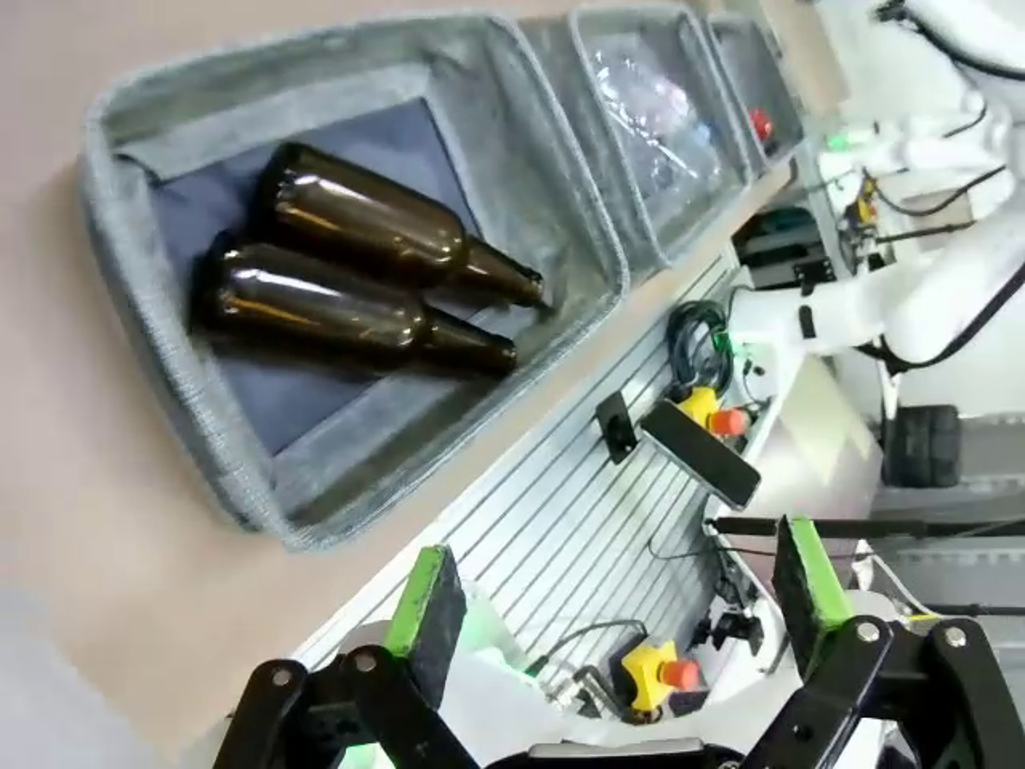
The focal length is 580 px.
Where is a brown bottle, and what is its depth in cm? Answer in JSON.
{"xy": [322, 204], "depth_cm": 27.0}
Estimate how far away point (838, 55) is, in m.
2.160
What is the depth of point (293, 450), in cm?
29.9
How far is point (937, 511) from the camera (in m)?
2.206
